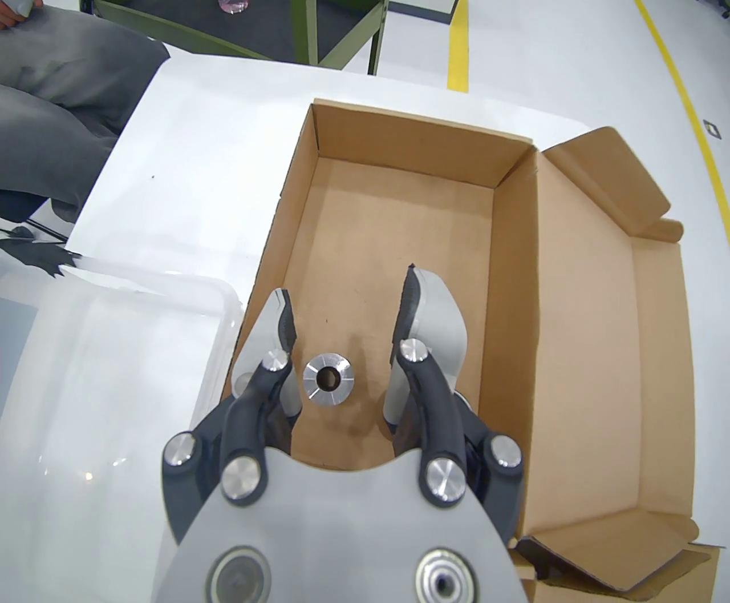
- distance from camera to the brown cardboard box at pixel x=398, y=228 (m): 0.29
- sensor-to-pixel x=505, y=340 distance (m): 0.23
- measured depth of pixel x=128, y=543 (m): 0.21
- 3D distance between pixel x=423, y=45 and the brown cardboard box at pixel x=398, y=228 (m): 1.47
- sensor-to-pixel x=423, y=45 distance (m): 1.23
- depth reading for pixel x=84, y=40 (m): 0.40
